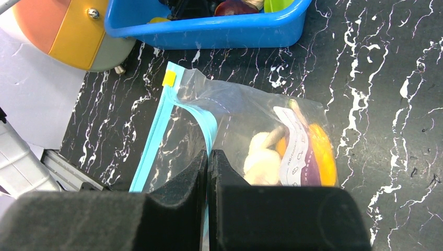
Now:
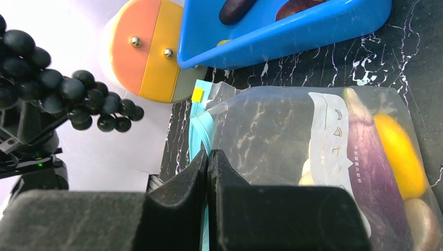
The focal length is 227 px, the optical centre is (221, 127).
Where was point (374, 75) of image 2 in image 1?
[284, 80]
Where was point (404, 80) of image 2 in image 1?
[303, 88]
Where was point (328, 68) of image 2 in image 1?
[251, 67]
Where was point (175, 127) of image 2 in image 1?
[86, 98]
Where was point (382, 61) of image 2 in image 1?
[290, 71]
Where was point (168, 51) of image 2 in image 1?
[93, 12]
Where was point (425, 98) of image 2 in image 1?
[313, 104]
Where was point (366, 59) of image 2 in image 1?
[281, 67]
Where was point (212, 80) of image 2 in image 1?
[139, 56]
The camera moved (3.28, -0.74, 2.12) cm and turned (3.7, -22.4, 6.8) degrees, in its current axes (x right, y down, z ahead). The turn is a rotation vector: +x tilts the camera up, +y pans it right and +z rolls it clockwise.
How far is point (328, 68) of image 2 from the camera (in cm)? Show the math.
Same point in image 1: (251, 67)
Lens distortion: small
With the camera's turn undone = (251, 67) rotated by (-3.7, 22.4, -6.8) degrees = (342, 66)
Shift in x = 342 - 328 = 14 px
Pixels from centre = 342 - 221 = 121 px
Depth = (focal length × move right - pixels from centre × move ahead) / shift = (227 × 3.28 - 121 × 2.12) / 14 = (744.56 - 256.52) / 14 = 488.04 / 14 = 34.9 cm
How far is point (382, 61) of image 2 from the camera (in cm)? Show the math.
Same point in image 1: (290, 71)
Lens distortion: small
With the camera's turn undone = (290, 71) rotated by (-3.7, 22.4, -6.8) degrees = (395, 60)
Shift in x = 395 - 382 = 13 px
Pixels from centre = 395 - 221 = 174 px
Depth = (focal length × move right - pixels from centre × move ahead) / shift = (227 × 3.28 - 174 × 2.12) / 13 = (744.56 - 368.88) / 13 = 375.68 / 13 = 28.9 cm
